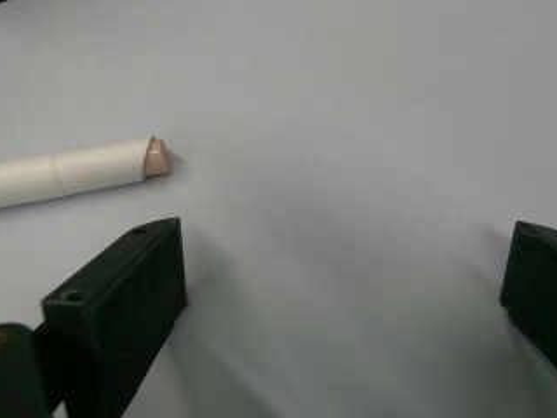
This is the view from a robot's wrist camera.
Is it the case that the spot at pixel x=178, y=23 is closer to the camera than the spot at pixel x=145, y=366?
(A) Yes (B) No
B
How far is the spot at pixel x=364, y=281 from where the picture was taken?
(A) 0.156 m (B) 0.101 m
B
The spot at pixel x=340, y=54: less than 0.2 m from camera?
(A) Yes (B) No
A
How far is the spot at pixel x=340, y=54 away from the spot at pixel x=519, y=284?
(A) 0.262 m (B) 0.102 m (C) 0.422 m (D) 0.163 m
B
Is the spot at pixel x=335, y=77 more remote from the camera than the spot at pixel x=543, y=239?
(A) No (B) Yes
B
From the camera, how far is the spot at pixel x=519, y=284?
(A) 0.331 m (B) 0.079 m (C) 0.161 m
B
